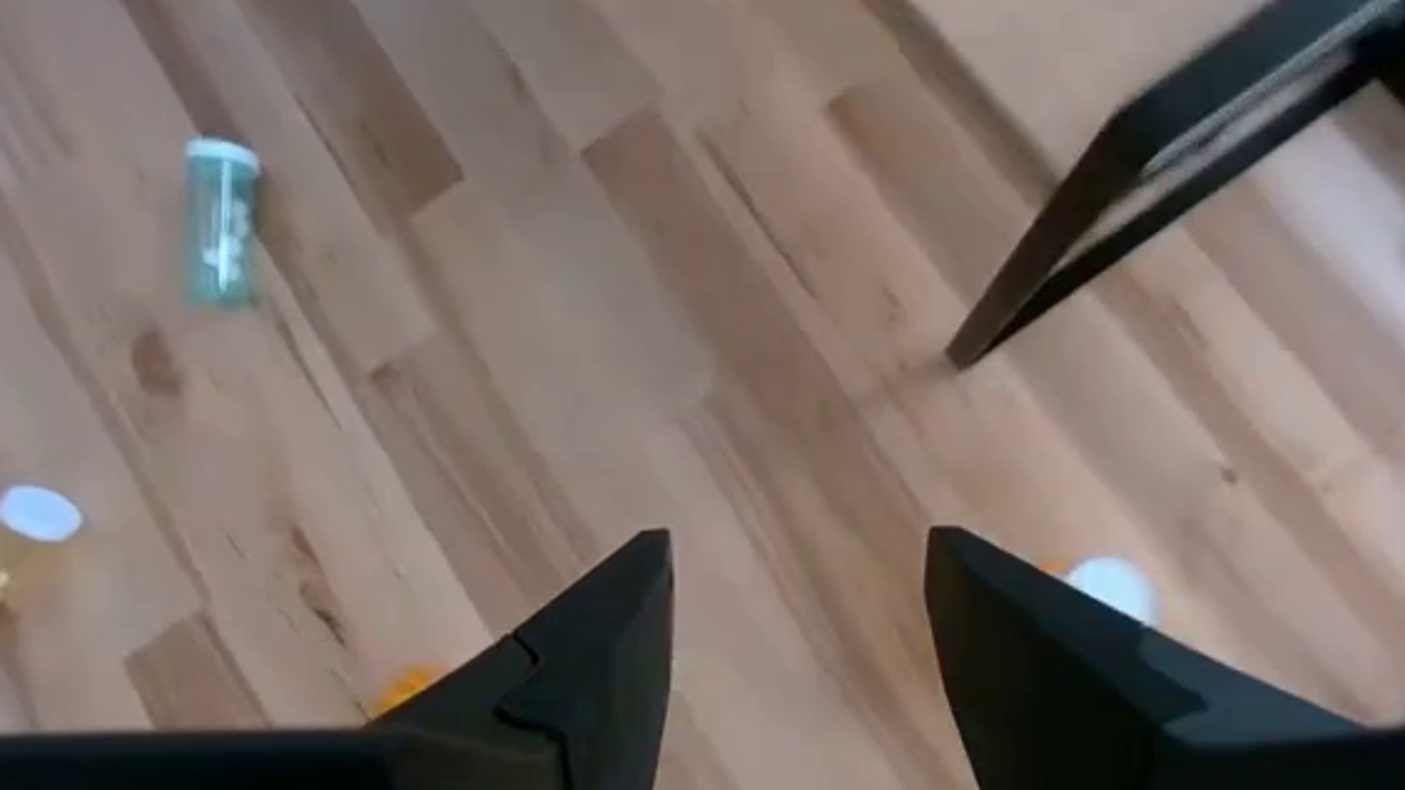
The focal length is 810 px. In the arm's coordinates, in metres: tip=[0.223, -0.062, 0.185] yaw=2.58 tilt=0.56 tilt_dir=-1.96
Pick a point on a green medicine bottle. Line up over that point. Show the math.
Green medicine bottle: at (225, 163)
Where the gripper would land: (822, 570)
Offset right in the picture ≈ -0.238 m
Offset up in the picture ≈ 0.163 m
Picture right, in the arm's axes = (cos(yaw), sin(yaw)) = (cos(2.58), sin(2.58)) = (-0.846, 0.533)
Picture up, in the arm's axes = (-sin(yaw), cos(yaw)) = (-0.533, -0.846)
Move = offset right × picture right + offset up × picture up = -0.238 × (-0.846, 0.533) + 0.163 × (-0.533, -0.846) = (0.114, -0.265) m
Target = tip + move = (0.223, -0.062) + (0.114, -0.265) = (0.337, -0.327) m
Length of the move = √(0.114² + (-0.265)²) = 0.288 m
Lined up already (within 0.02 m)? 0.288 ≥ 0.02, so no
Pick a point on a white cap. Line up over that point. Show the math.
White cap: at (36, 512)
Where the gripper would land: (822, 570)
Offset right in the picture ≈ -0.312 m
Offset up in the picture ≈ 0.022 m
Picture right, in the arm's axes = (cos(yaw), sin(yaw)) = (cos(2.58), sin(2.58)) = (-0.846, 0.533)
Picture up, in the arm's axes = (-sin(yaw), cos(yaw)) = (-0.533, -0.846)
Move = offset right × picture right + offset up × picture up = -0.312 × (-0.846, 0.533) + 0.022 × (-0.533, -0.846) = (0.252, -0.185) m
Target = tip + move = (0.223, -0.062) + (0.252, -0.185) = (0.475, -0.247) m
Length of the move = √(0.252² + (-0.185)²) = 0.313 m
Lined up already (within 0.02 m)? 0.313 ≥ 0.02, so no
